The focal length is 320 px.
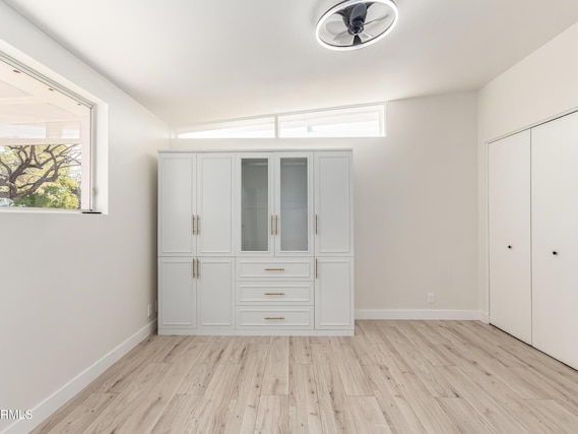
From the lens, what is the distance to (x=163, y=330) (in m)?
3.51

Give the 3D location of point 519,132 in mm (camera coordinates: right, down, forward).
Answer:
(2400, -878, 3318)

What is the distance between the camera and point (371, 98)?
3.94m

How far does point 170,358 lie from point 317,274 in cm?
167

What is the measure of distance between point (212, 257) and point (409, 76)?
2.89 meters

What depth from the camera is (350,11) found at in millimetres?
2050

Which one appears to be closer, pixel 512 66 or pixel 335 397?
pixel 335 397

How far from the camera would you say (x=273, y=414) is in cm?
205

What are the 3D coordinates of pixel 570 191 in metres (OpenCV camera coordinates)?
(2.39, -0.22, 2.71)

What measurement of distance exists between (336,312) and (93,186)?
2695 millimetres

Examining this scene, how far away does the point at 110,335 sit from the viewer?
2.75m

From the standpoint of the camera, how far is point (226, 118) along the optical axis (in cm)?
414

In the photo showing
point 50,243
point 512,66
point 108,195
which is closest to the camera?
point 50,243

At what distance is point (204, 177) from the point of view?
11.6ft

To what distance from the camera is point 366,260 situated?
408 centimetres

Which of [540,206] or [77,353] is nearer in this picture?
[77,353]

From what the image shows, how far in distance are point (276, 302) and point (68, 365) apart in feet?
6.35

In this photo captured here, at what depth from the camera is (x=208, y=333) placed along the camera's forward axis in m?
3.51

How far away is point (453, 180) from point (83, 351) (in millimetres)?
4286

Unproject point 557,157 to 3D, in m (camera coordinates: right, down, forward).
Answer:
(2.40, -0.54, 2.85)

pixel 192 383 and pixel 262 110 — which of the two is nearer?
pixel 192 383

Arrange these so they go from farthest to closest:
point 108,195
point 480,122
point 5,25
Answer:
point 480,122 → point 108,195 → point 5,25

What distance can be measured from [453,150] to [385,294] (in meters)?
2.02
